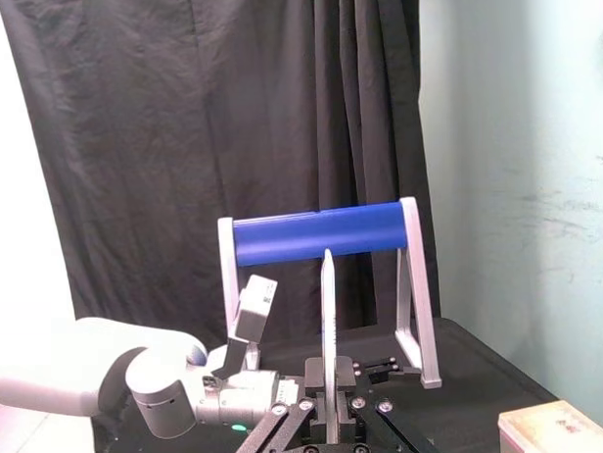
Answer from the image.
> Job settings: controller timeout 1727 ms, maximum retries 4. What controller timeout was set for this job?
1727 ms
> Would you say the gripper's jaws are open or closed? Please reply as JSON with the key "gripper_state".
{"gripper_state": "closed"}
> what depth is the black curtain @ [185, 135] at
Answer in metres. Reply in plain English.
In camera coordinates, the black curtain @ [185, 135] has a depth of 1.29 m.
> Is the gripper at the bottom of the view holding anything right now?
Yes, it appears to be holding a long, thin, pale stick with a pointed tip upright.
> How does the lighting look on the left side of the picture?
Very bright and overexposed.
